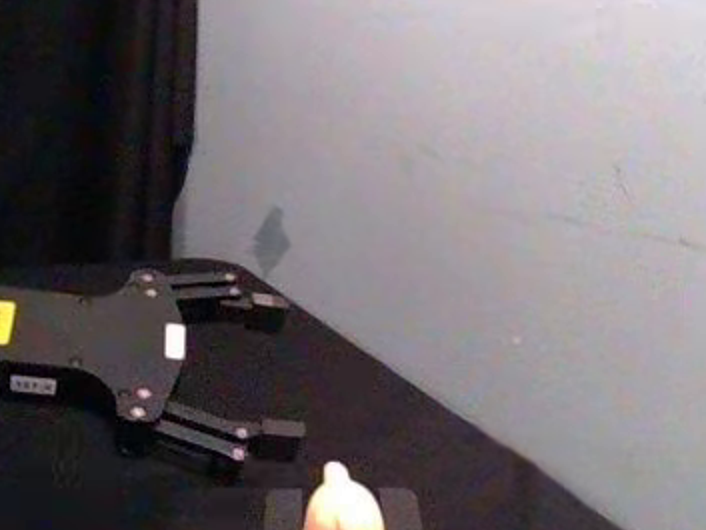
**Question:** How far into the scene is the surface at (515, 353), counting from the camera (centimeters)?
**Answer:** ~55.7 centimeters

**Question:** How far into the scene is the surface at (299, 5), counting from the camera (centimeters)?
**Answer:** ~73.7 centimeters

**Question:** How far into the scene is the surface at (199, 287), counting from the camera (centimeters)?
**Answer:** ~36.9 centimeters

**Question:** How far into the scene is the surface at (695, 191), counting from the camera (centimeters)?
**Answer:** ~44.3 centimeters

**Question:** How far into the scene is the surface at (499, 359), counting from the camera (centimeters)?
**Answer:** ~57.0 centimeters

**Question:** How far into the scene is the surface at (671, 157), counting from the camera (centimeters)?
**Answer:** ~45.2 centimeters

